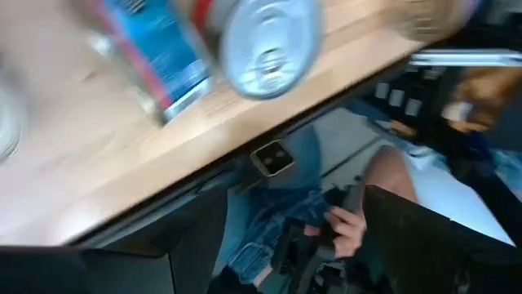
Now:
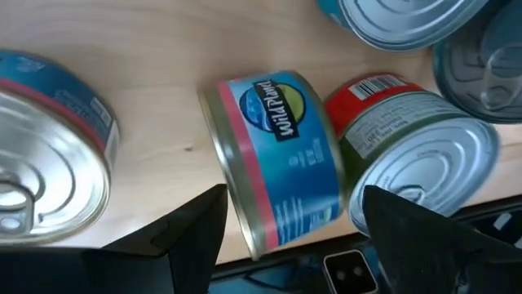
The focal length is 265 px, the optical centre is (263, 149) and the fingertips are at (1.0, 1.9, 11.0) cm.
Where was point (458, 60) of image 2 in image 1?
out of view
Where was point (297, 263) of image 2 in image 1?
[236, 166]
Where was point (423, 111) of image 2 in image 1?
out of view
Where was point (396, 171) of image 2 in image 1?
[250, 41]
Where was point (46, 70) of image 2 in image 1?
out of view
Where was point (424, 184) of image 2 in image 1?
[277, 47]
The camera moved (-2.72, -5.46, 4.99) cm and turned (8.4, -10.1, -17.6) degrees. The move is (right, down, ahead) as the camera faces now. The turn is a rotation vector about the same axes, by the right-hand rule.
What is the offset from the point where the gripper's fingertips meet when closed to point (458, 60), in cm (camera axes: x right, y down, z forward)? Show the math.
In image 1: out of view, so can't triangulate
Estimated depth ≈ 15.1 cm
Right of the camera ≈ 11.3 cm
Down from the camera ≈ -5.2 cm
From the fingertips = (right, down, depth) - fingertips = (11.3, -5.2, 15.1) - (1.0, 1.9, 11.0) = (10.3, -7.1, 4.1) cm
Would the fingertips close on that exact spot? no
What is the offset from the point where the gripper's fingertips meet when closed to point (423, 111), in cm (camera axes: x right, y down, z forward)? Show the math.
In image 1: out of view, so can't triangulate
Estimated depth ≈ 12.9 cm
Right of the camera = (x - centre x) * depth / focal length = (423 - 263) * 12.9 / 265 = 7.8 cm
Down from the camera = (y - centre y) * depth / focal length = (111 - 149) * 12.9 / 265 = -1.8 cm
From the fingertips = (right, down, depth) - fingertips = (7.8, -1.8, 12.9) - (1.0, 1.9, 11.0) = (6.8, -3.7, 1.9) cm
Would the fingertips close on that exact spot? no
